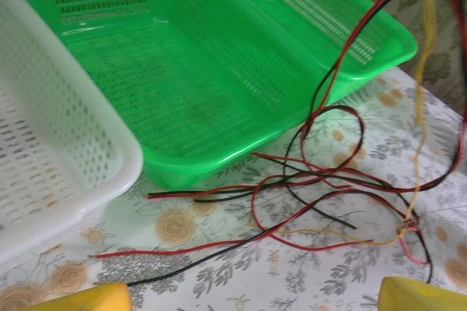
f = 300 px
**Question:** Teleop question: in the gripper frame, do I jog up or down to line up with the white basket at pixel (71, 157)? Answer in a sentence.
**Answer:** To aim directly at the white basket at pixel (71, 157), the end effector must shift, in its own frame, down.

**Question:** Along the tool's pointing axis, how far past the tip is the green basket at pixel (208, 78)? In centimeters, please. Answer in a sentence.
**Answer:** The forward distance from the fingertips along the tool axis to the green basket at pixel (208, 78) is 40.8 centimeters.

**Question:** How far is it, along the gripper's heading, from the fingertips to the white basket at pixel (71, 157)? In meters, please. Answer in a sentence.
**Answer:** The forward distance from the fingertips along the tool axis to the white basket at pixel (71, 157) is 0.220 meters.

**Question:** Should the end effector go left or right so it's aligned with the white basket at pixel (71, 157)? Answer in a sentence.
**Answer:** To grasp the white basket at pixel (71, 157), the jaws have to slide left.

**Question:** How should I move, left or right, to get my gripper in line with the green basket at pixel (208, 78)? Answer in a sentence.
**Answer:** To bring the tool in line with the green basket at pixel (208, 78), nudge it left.

